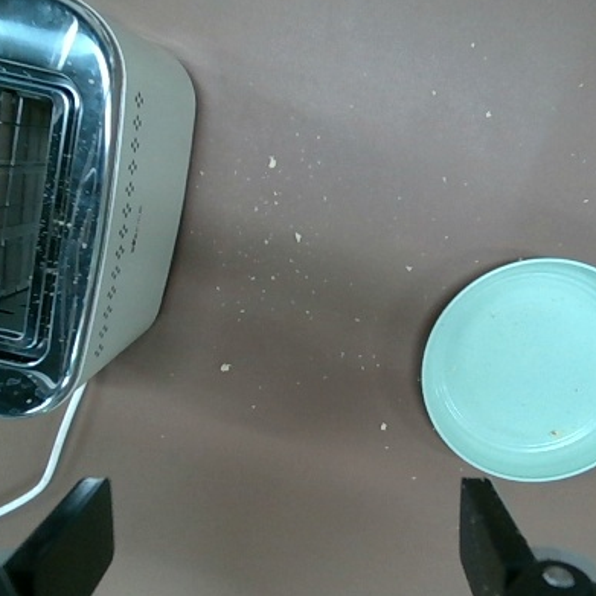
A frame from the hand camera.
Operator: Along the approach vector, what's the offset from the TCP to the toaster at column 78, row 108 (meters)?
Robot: 0.161 m
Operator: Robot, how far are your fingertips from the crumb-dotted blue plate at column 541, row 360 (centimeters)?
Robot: 40.4 cm
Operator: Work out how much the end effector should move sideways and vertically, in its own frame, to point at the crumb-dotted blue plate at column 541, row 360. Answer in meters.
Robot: 0.199 m to the right, 0.050 m down
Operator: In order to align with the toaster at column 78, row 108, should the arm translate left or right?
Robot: left
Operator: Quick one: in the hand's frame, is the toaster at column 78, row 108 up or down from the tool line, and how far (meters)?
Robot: 0.133 m up
